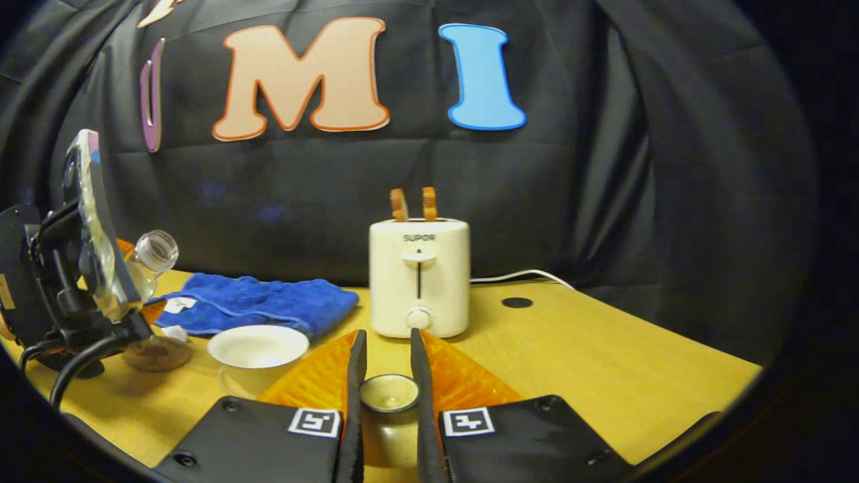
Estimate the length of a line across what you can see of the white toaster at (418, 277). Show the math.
True size ≈ 12.7 cm
Edges: (369, 277), (469, 277)
Apparent size = 469 − 369 = 100 px
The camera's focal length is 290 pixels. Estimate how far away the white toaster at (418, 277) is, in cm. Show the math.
Depth = focal length × true size ÷ apparent size = 290 × 12.7 ÷ 100 = 36.8 cm
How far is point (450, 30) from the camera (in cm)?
55.0
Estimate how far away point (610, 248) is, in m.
0.535
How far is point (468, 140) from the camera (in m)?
0.559
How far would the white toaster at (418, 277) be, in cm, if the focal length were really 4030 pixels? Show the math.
Depth = focal length × true size ÷ apparent size = 4030 × 12.7 ÷ 100 = 511.8 cm
